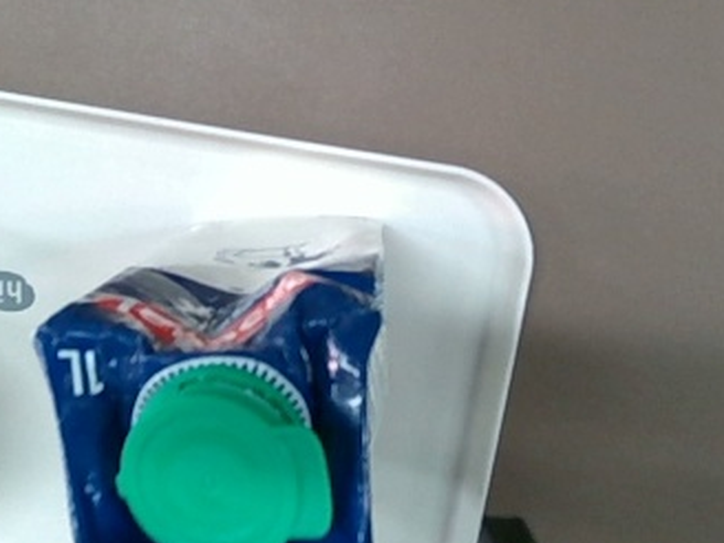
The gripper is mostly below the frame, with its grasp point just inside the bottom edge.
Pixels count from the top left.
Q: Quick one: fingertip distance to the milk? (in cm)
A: 3.4 cm, roughly.
